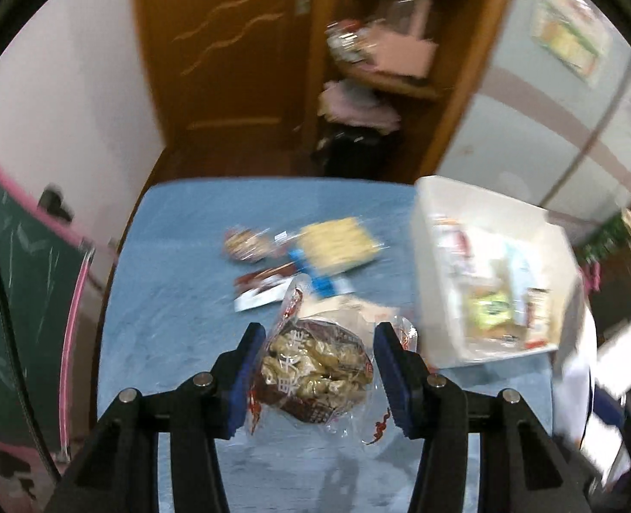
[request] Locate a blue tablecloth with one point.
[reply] [180, 315]
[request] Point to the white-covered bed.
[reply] This photo doesn't show any white-covered bed.
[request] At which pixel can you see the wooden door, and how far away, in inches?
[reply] [227, 66], 39 inches
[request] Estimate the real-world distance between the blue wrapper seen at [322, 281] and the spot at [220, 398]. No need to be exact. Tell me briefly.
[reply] Around 9 inches, point to point.
